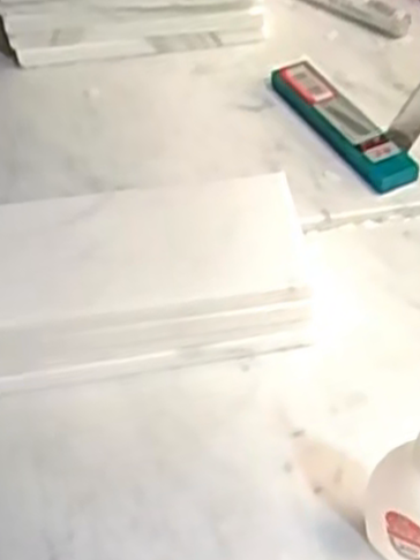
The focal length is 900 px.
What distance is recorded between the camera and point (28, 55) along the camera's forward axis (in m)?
0.573

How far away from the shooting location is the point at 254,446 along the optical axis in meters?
0.371

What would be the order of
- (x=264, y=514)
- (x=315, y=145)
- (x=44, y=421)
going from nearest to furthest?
(x=264, y=514) < (x=44, y=421) < (x=315, y=145)

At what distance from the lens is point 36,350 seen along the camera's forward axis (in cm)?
38.6

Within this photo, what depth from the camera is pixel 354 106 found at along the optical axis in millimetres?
530

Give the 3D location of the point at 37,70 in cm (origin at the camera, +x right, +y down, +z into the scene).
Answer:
(-9.9, -12.0, 57.6)

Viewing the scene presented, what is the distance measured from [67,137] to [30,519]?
0.236 m

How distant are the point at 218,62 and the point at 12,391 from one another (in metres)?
0.261

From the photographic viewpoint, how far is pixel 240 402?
390 millimetres

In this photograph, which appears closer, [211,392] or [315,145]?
[211,392]

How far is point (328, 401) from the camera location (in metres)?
0.383

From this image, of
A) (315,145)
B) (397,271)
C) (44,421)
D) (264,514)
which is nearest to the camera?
(264,514)

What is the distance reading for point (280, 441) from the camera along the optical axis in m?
0.372

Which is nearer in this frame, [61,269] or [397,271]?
[61,269]

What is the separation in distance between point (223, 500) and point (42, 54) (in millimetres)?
322

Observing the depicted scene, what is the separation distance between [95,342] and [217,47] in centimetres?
25.8

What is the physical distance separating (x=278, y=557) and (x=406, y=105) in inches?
11.72

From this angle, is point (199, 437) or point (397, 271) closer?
point (199, 437)

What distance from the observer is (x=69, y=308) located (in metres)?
0.379

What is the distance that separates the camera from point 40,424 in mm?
390

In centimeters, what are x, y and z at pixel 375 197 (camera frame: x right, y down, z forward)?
(8.6, -4.3, 47.7)

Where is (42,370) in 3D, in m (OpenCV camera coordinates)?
(-0.071, 0.039, 0.395)

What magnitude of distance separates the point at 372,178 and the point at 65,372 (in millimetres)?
192
